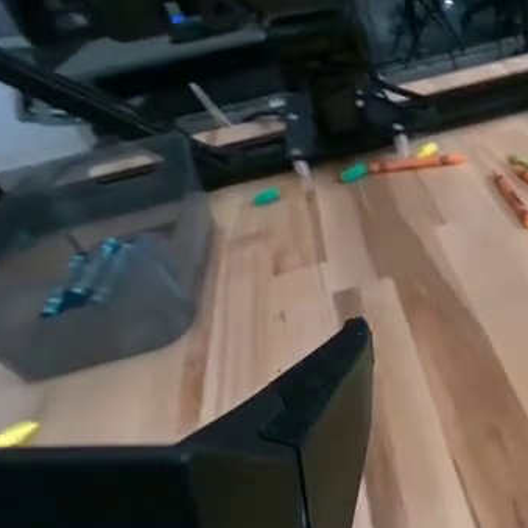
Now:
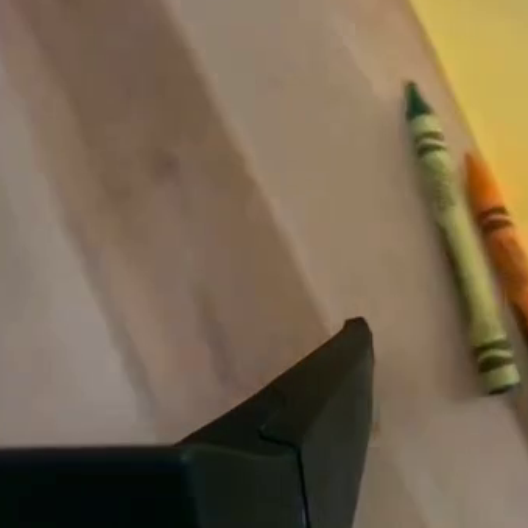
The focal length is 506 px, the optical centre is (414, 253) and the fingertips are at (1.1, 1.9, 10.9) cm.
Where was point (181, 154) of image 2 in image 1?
[501, 428]
